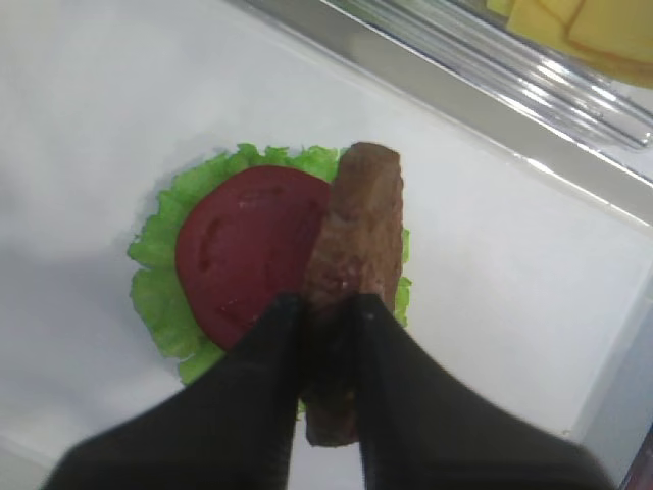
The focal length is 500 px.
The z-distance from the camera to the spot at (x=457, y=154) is 24.4 cm.
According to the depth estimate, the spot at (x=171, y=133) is 23.0 cm from the camera.
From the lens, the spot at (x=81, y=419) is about 23.1 cm away.
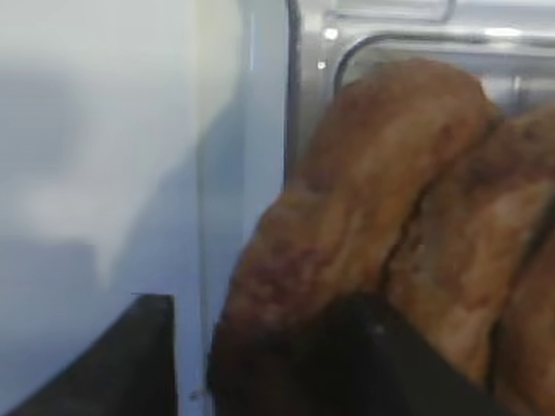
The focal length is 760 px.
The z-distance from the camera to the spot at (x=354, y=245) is 11.3 cm.
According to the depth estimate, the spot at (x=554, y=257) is 12.4 cm from the camera.
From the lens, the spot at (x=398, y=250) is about 12.3 cm away.
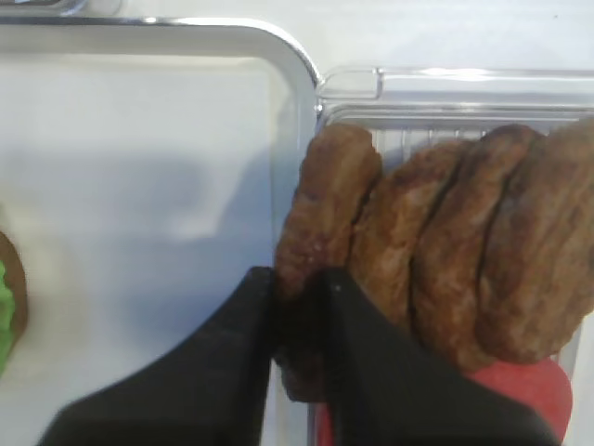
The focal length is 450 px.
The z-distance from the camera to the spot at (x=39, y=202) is 20.4 cm.
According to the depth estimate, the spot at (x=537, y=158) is 13.8 cm from the camera.
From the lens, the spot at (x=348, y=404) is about 7.3 cm away.
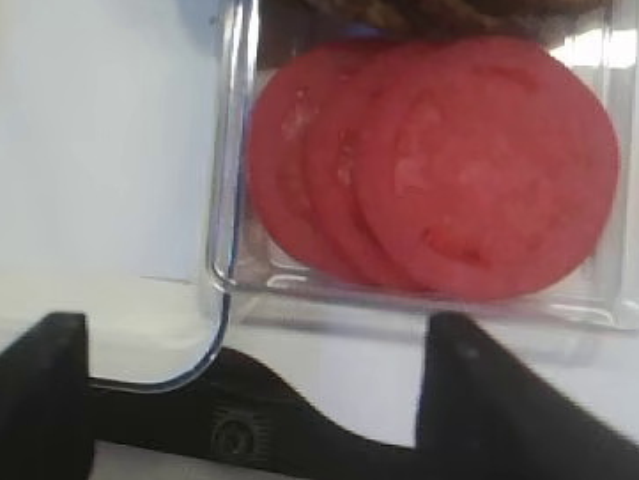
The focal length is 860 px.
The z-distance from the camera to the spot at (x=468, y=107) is 26.9 cm.
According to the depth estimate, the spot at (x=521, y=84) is 27.3 cm from the camera.
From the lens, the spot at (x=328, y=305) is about 30.2 cm away.
